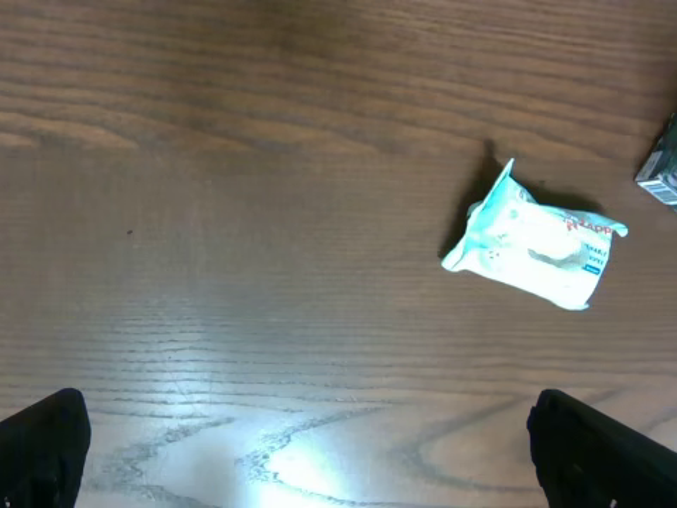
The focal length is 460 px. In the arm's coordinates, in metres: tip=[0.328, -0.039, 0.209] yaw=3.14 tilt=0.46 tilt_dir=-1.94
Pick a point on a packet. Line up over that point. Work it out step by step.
Packet: pixel (535, 246)
Spot straight below the gripper: (246, 296)
Offset right in the image ≈ 0.190 m
Offset up in the image ≈ 0.035 m
Image right, in the arm's axes = (cos(yaw), sin(yaw)) = (cos(3.14), sin(3.14)) = (-1.000, 0.002)
Image up, in the arm's axes = (-sin(yaw), cos(yaw)) = (-0.002, -1.000)
Move = offset right * image right + offset up * image up = 0.190 * (-1.000, 0.002) + 0.035 * (-0.002, -1.000) = (-0.190, -0.035) m
New position = tip + move = (0.328, -0.039) + (-0.190, -0.035) = (0.138, -0.074) m
Length of the move = sqrt((-0.190)^2 + (-0.035)^2) = 0.193 m
Lined up before the move (within 0.02 m)? 0.193 >= 0.02, so no
